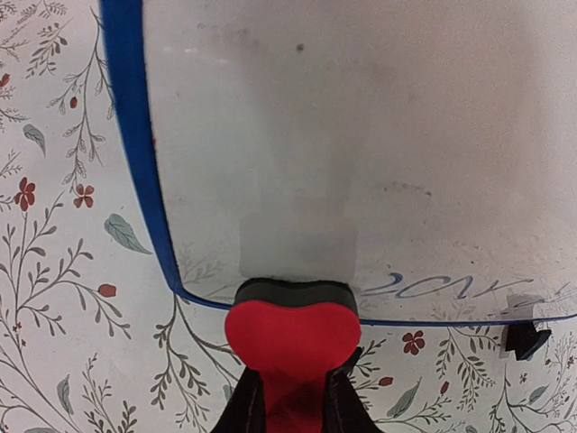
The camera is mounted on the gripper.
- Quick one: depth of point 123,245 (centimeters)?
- 14.8 centimeters
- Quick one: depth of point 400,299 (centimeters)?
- 9.9 centimeters
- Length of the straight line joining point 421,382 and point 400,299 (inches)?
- 4.4 inches
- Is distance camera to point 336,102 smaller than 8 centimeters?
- Yes
